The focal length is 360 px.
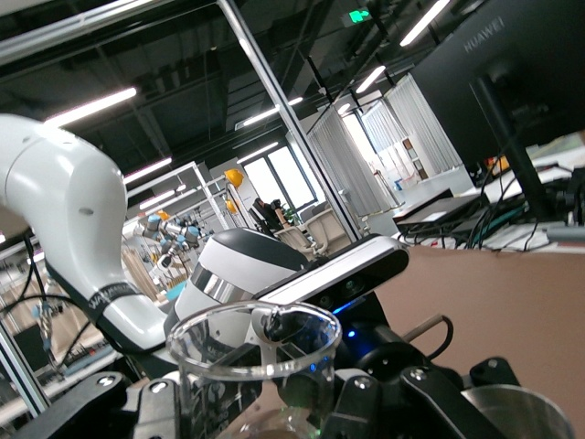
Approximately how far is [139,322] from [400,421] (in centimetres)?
32.3

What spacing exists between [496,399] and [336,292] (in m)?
0.080

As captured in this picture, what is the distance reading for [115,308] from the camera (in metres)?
0.357

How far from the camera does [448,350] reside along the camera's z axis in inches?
18.47

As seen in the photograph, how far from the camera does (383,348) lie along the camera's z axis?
17.1 cm

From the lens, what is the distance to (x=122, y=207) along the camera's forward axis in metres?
0.431

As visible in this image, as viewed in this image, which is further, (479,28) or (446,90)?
(446,90)

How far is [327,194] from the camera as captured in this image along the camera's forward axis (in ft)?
4.322

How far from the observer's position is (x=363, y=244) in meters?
0.199

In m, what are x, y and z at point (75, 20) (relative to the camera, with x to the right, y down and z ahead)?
(-0.717, -0.656, 1.147)

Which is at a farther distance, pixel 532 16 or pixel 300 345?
pixel 532 16

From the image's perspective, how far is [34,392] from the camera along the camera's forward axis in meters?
1.083

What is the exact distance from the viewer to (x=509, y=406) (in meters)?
0.143

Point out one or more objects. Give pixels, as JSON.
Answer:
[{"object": "beaker", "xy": [256, 358]}]

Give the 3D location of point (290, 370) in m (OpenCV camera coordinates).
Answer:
(-0.001, 0.041, 0.096)

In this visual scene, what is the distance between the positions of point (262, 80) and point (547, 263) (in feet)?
3.521

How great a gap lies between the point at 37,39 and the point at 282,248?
1.324 m

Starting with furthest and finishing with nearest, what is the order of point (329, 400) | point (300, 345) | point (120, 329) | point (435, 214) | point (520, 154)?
point (435, 214)
point (520, 154)
point (120, 329)
point (300, 345)
point (329, 400)
